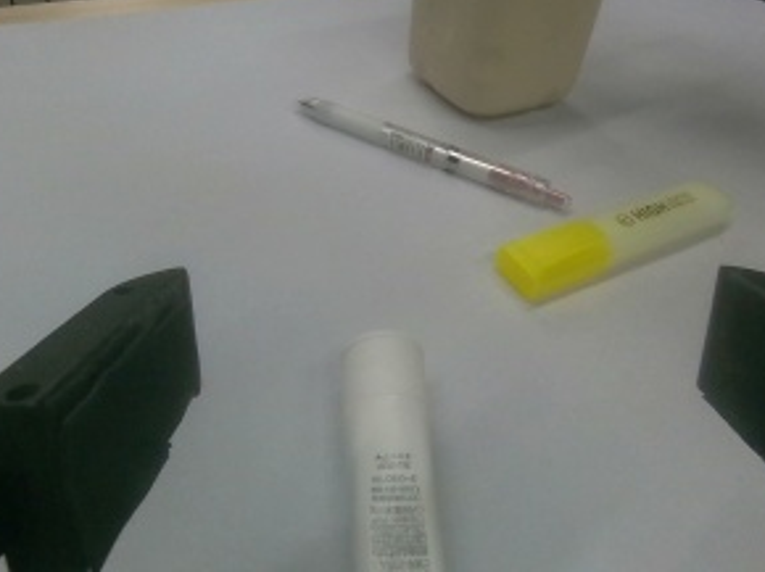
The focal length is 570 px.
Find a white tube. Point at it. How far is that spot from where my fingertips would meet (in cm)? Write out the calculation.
Where the fingertips would meet: pixel (442, 293), depth: about 11.4 cm
White tube: pixel (389, 454), depth: about 13.7 cm
Forward = object depth - fingertip depth = 13.7 - 11.4 = 2.3 cm
Right of the fingertips: about -1.1 cm
Down from the fingertips: about 4.0 cm
Straight-line distance = sqrt(forward^2 + right^2 + down^2) = sqrt(2.3^2 + (-1.1)^2 + 4.0^2) = 4.7 cm
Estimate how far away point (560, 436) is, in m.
0.173
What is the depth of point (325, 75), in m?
0.341
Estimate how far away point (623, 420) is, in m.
0.179
